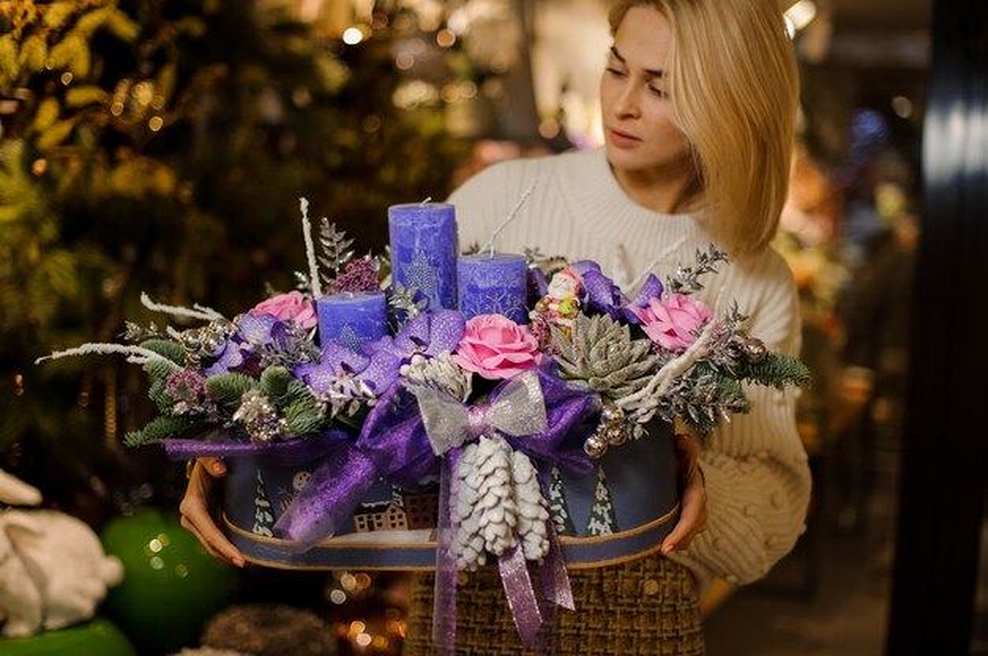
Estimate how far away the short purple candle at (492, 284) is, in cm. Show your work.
Opposite edges: (457, 288), (528, 288)
Physical span: about 8.1 cm
Span in the image = 528 - 457 = 71 px
Focal length: about 1200 px
Distance = focal length * physical span / span in the image = 1200 * 8.1 / 71 = 136.9 cm
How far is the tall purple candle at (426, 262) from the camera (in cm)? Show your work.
Opposite edges: (422, 202), (428, 308)
Physical span: about 12.7 cm
Span in the image = sqrt((428 - 422)^2 + (308 - 202)^2) = 106 px
Distance = focal length * physical span / span in the image = 1200 * 12.7 / 106 = 143.8 cm
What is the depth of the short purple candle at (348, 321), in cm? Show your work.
Opposite edges: (317, 321), (388, 321)
Physical span: about 7.9 cm
Span in the image = 388 - 317 = 71 px
Distance = focal length * physical span / span in the image = 1200 * 7.9 / 71 = 133.5 cm
